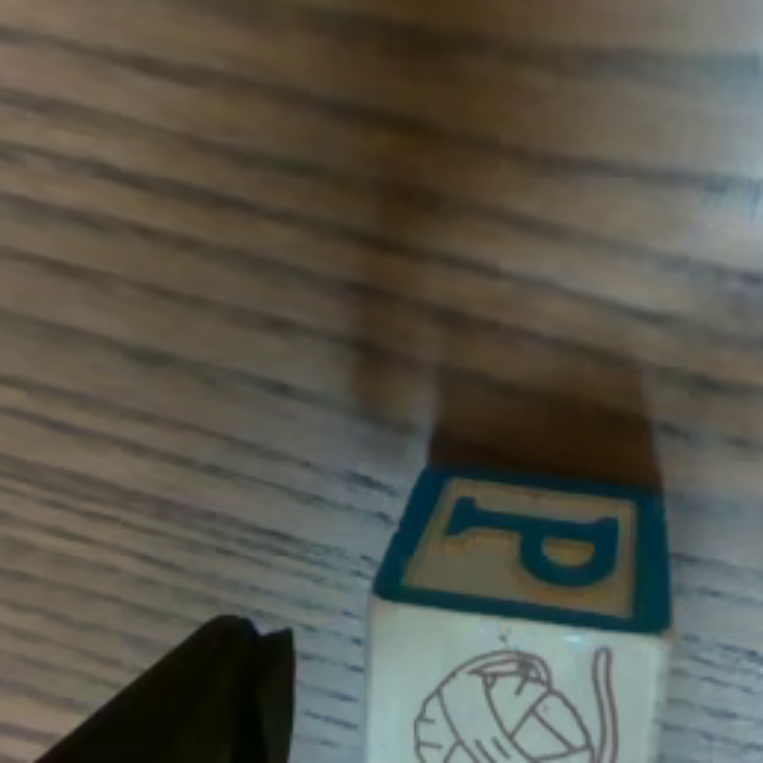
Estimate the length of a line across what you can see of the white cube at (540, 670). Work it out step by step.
Actual size ≈ 2.8 cm
Edges: (367, 647), (663, 687)
Size in pixels = √((663 - 367)² + (687 - 647)²) = 299 px
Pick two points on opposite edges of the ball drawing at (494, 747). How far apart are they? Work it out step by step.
Actual size ≈ 2.0 cm
Edges: (418, 749), (616, 744)
Size in pixels = √((616 - 418)² + (749 - 744)²) = 198 px
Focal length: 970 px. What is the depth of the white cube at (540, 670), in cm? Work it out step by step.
Depth = focal length × actual size / size in pixels = 970 × 2.8 / 299 = 9.1 cm
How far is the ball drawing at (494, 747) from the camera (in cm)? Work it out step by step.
Depth = focal length × actual size / size in pixels = 970 × 2.0 / 198 = 9.8 cm
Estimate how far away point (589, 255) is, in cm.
10.8
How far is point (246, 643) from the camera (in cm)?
9.0
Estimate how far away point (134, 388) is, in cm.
12.1
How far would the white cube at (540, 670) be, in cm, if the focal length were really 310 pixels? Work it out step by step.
Depth = focal length × actual size / size in pixels = 310 × 2.8 / 299 = 2.9 cm
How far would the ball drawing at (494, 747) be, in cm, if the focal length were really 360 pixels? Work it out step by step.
Depth = focal length × actual size / size in pixels = 360 × 2.0 / 198 = 3.6 cm
